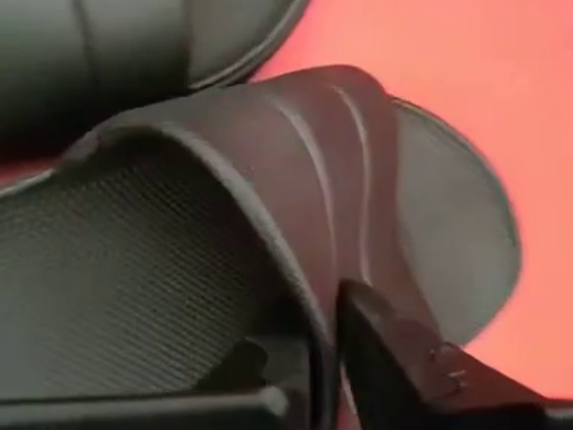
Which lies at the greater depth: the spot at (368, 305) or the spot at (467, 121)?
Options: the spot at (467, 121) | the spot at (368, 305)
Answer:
the spot at (467, 121)
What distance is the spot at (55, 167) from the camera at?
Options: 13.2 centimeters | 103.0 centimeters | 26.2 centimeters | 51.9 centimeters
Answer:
13.2 centimeters
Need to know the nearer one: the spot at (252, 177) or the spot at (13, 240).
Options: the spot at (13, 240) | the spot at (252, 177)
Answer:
the spot at (252, 177)
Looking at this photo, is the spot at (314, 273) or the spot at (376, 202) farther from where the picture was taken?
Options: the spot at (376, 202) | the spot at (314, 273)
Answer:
the spot at (376, 202)
